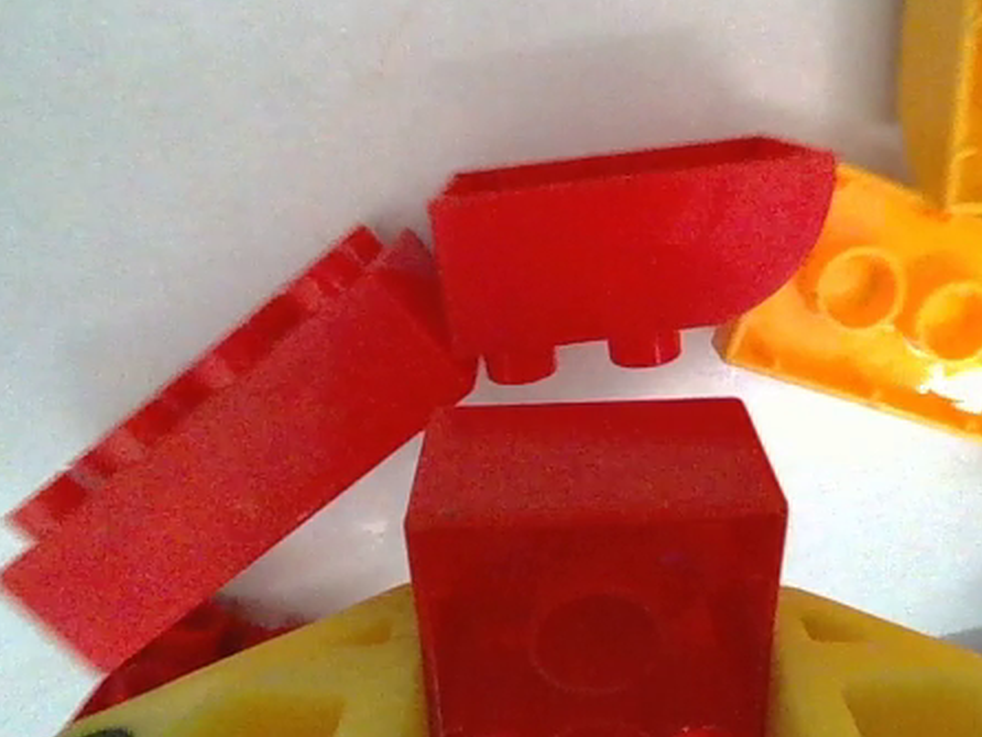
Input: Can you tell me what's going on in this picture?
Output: A yellow gripper is around a red toy block, with more red and orange-yellow toy bricks lying on a white surface.
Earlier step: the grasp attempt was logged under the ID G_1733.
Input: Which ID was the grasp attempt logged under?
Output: G_1733
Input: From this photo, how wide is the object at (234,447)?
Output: 0.023 m
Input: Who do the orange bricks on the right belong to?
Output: I can't tell from the photo.
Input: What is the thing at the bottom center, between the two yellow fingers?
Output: A red toy block
